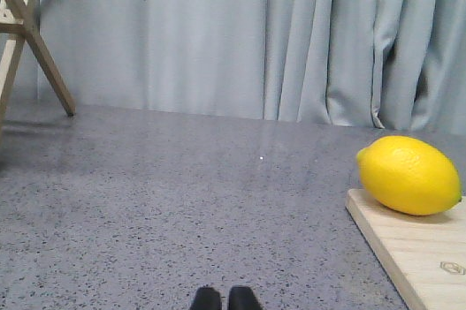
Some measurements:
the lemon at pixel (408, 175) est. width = 6 cm
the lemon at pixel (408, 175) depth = 36 cm
